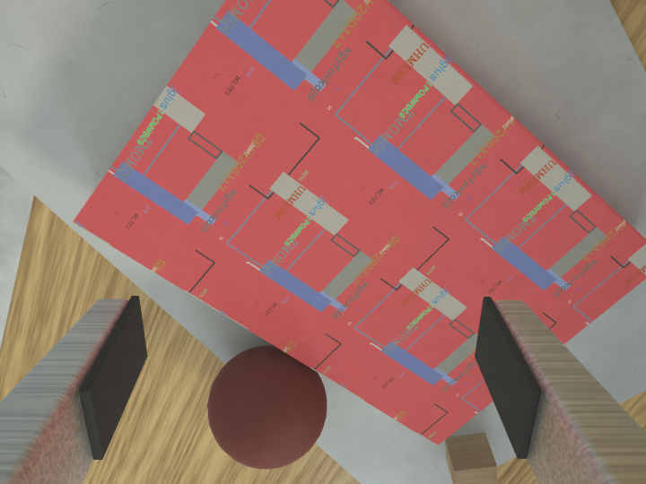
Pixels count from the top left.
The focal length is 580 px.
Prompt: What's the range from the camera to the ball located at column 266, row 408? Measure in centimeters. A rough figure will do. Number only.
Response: 29

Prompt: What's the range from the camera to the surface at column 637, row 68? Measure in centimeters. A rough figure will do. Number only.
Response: 28

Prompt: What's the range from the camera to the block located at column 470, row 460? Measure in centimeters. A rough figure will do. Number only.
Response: 37

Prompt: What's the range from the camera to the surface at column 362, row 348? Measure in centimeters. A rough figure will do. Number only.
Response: 31

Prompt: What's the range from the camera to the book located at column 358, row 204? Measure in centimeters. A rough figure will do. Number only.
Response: 27

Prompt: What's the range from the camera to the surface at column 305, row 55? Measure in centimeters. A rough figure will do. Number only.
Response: 24

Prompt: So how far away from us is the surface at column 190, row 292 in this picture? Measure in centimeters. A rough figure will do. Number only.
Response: 29

